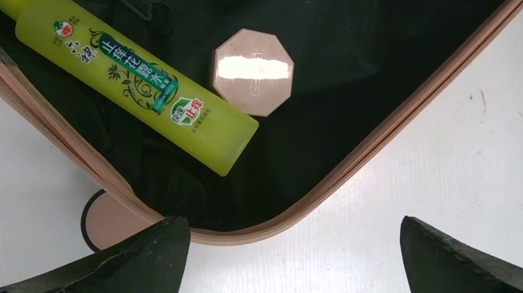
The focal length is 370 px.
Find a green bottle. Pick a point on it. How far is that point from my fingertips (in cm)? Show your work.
Where the fingertips would meet: at (293, 224), depth ≈ 14.9 cm
Green bottle: at (62, 31), depth ≈ 24.2 cm
Forward = object depth − fingertip depth = 24.2 − 14.9 = 9.3 cm
Right of the fingertips ≈ -15.5 cm
Down from the fingertips ≈ -11.7 cm
Straight-line distance = √(forward² + right² + down²) = √(9.3² + (-15.5)² + (-11.7)²) = 21.5 cm
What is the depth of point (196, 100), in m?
0.26
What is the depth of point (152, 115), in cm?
25.6
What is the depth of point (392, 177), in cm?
37.7
